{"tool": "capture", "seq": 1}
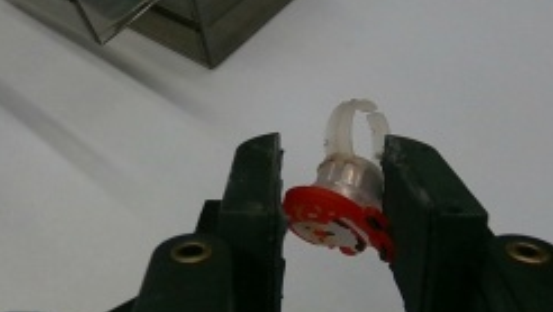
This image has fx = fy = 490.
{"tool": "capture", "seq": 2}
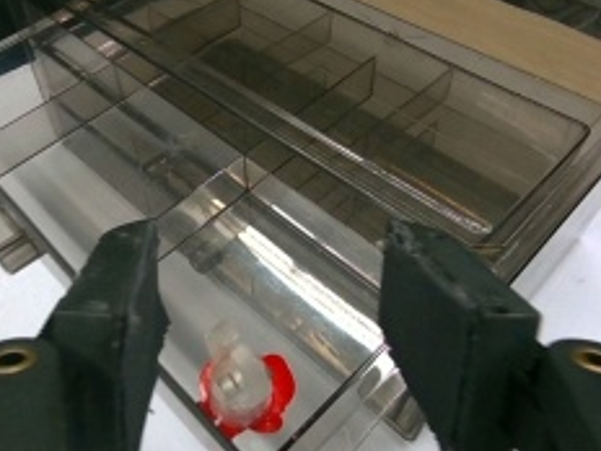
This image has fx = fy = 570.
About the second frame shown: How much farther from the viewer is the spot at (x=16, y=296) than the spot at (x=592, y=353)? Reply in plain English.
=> The depth of the spot at (x=16, y=296) exceeds that of the spot at (x=592, y=353) by 0.165 meters.
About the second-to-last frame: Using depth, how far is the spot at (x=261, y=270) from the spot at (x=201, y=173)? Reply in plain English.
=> The actual distance between the spot at (x=261, y=270) and the spot at (x=201, y=173) is close to 0.214 meters.
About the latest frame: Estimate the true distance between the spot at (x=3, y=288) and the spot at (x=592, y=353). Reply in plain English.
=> The segment joining the spot at (x=3, y=288) and the spot at (x=592, y=353) has a length of 0.239 meters.
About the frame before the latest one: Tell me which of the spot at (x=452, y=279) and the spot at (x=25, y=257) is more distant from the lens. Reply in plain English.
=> Of the spot at (x=452, y=279) and the spot at (x=25, y=257), the camera is farther from the spot at (x=25, y=257).
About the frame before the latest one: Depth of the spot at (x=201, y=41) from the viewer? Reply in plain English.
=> The spot at (x=201, y=41) has a depth from the camera of 0.319 meters.
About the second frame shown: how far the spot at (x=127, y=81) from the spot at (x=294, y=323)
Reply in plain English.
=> The spot at (x=127, y=81) and the spot at (x=294, y=323) sit about 0.114 meters from each other.
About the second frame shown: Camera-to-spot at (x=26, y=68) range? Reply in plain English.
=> Seen from the camera, the spot at (x=26, y=68) lies at a depth of 0.255 meters.
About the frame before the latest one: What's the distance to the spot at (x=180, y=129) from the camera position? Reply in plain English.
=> The camera is separated from the spot at (x=180, y=129) by 0.308 meters.
